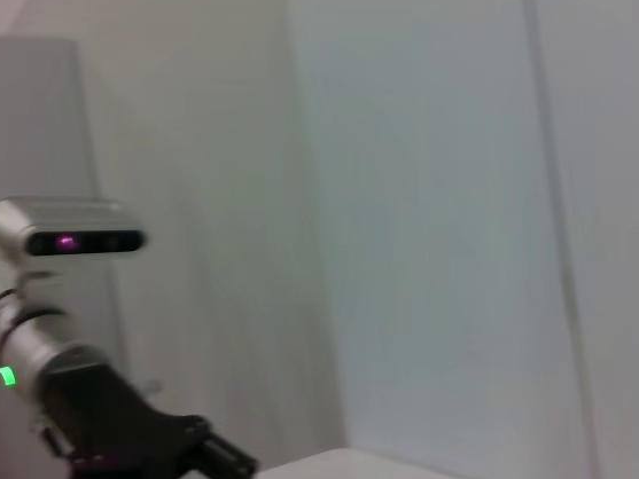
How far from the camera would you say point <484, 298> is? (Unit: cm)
69.4 cm.
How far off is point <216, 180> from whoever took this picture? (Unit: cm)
141.9 cm.
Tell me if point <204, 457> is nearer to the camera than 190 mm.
No.
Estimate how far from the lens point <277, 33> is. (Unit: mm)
1223 mm.
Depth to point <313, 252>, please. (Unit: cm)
118.4 cm.
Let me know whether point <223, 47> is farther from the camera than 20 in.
Yes.
